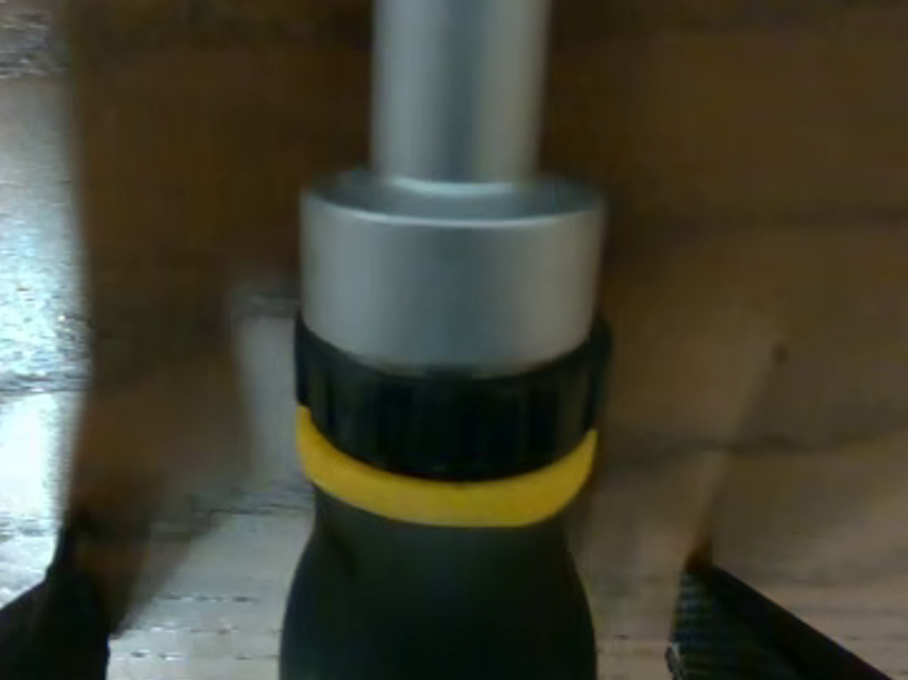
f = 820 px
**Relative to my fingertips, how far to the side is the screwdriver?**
right by 0.2 inches

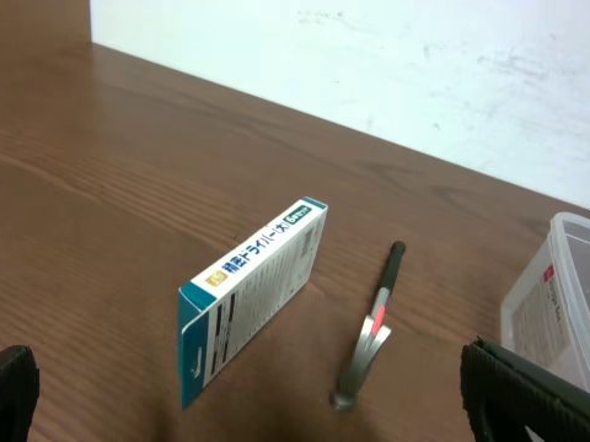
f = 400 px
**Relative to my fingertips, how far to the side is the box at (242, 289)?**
left by 0.4 inches

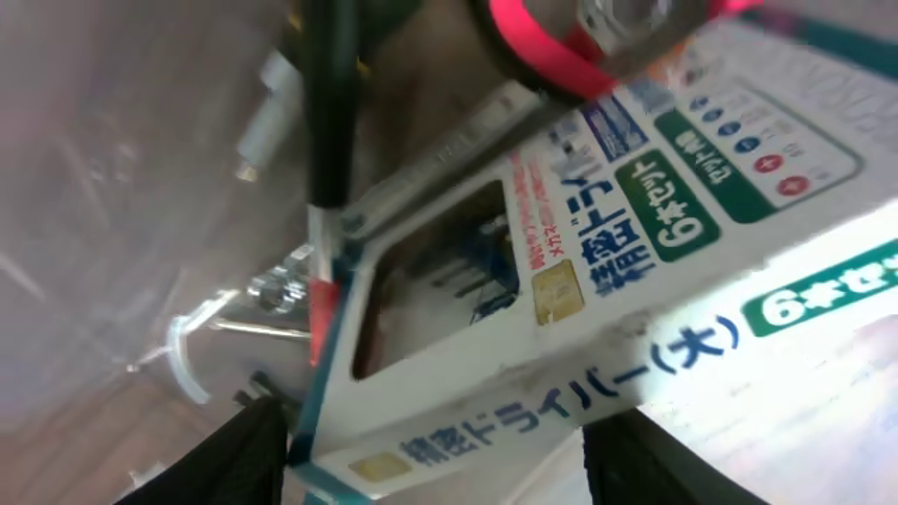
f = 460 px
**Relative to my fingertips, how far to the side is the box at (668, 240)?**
right by 1.4 inches

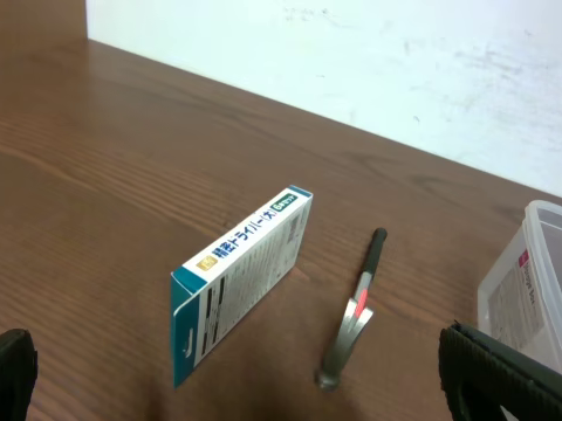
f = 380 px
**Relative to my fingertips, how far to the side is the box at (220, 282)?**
left by 0.7 inches

